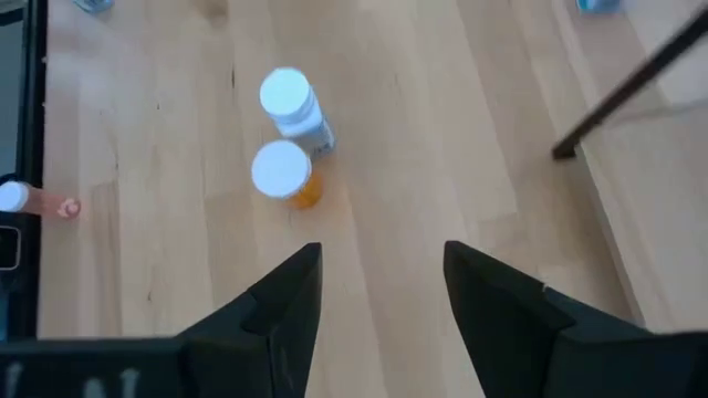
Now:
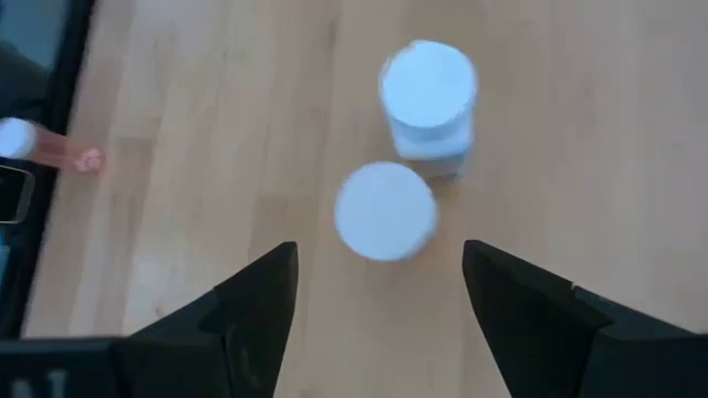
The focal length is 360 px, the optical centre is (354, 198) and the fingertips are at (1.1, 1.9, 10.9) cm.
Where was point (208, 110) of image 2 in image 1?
[153, 149]
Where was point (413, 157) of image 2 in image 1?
[291, 135]
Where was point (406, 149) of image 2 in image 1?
[286, 132]
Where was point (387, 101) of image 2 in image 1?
[264, 105]
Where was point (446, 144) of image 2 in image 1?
[308, 122]
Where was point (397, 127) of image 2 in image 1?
[275, 118]
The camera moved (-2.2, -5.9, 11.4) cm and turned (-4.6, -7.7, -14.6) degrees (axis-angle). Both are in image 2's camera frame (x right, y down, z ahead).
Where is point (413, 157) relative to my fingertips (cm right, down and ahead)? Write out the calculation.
Same point in image 1: (291, 135)
Lens distortion: small
Without the rotation = (291, 135) rotated by (4.6, 7.7, 14.6) degrees = (360, 98)
Shift in y = 98 - 157 = -59 px
Pixels from centre = 98 - 198 = -100 px
Depth = (focal length * move down - pixels from centre * move ahead) / shift = (360 * (-5.9) - (-100) * 11.4) / (-59) = (-2124 - (-1140)) / (-59) = -984 / (-59) = 16.7 cm
Right of the camera = (x - centre x) * depth / focal length = (413 - 354) * 16.7 / 360 = 2.7 cm
Down from the camera = (y - centre y) * depth / focal length = (157 - 198) * 16.7 / 360 = -1.9 cm
From the fingertips = (right, down, depth) - fingertips = (2.7, -1.9, 16.7) - (1.1, 1.9, 10.9) = (1.6, -3.8, 5.8) cm
Between the fingers? no
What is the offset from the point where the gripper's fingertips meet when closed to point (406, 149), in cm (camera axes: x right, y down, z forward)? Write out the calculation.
Same point in image 1: (286, 132)
Lens distortion: small
Without the rotation = (286, 132) rotated by (4.6, 7.7, 14.6) degrees = (356, 94)
Shift in y = 94 - 149 = -55 px
Pixels from centre = 94 - 198 = -104 px
Depth = (focal length * move down - pixels from centre * move ahead) / shift = (360 * (-5.9) - (-104) * 11.4) / (-55) = (-2124 - (-1185.6)) / (-55) = -938.4 / (-55) = 17.1 cm
Right of the camera = (x - centre x) * depth / focal length = (406 - 354) * 17.1 / 360 = 2.5 cm
Down from the camera = (y - centre y) * depth / focal length = (149 - 198) * 17.1 / 360 = -2.3 cm
From the fingertips = (right, down, depth) - fingertips = (2.5, -2.3, 17.1) - (1.1, 1.9, 10.9) = (1.4, -4.2, 6.2) cm
Between the fingers? no
